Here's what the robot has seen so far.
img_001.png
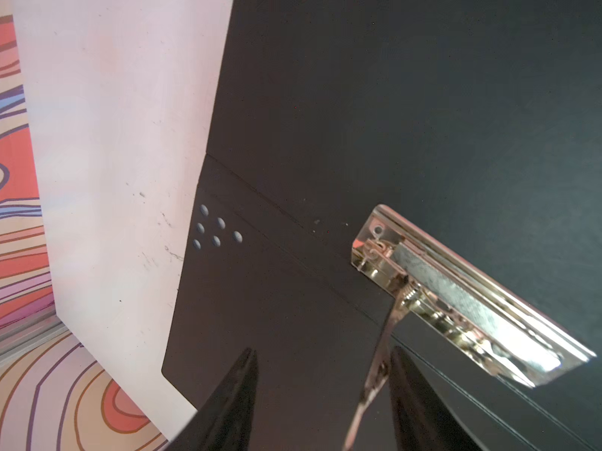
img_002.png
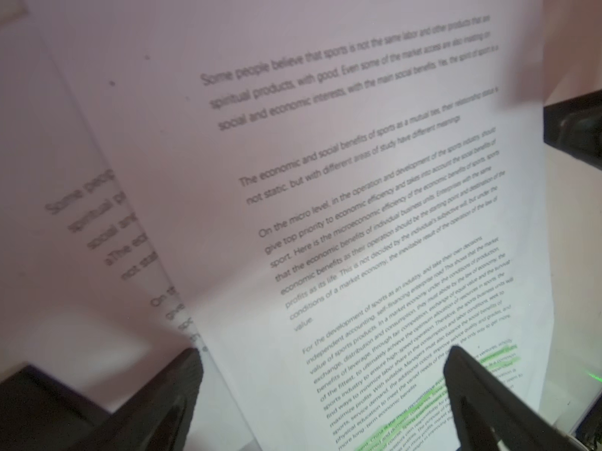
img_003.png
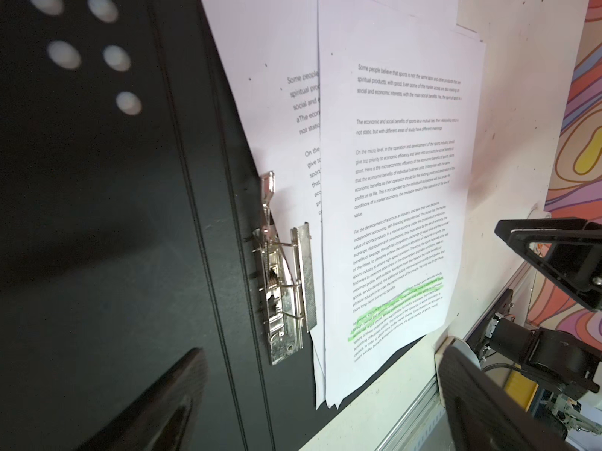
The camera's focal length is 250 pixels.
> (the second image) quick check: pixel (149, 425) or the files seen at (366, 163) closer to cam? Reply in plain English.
Closer: pixel (149, 425)
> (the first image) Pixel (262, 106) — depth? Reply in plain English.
130 millimetres from the camera.
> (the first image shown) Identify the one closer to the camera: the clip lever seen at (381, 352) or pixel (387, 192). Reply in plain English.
That's pixel (387, 192).
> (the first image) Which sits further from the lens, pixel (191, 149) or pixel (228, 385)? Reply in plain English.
My answer is pixel (191, 149).
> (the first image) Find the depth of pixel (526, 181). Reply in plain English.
Pixel (526, 181) sits about 86 millimetres away.
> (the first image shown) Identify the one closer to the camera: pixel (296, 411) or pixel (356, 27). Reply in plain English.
Pretty sure it's pixel (356, 27).
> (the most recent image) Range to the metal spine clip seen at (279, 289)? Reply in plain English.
Close to 170 millimetres.
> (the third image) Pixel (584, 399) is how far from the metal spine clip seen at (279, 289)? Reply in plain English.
They're about 522 millimetres apart.
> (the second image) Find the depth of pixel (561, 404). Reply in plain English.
292 millimetres.
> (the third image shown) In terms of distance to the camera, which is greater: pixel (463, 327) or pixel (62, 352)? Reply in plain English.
Pixel (463, 327) is more distant.
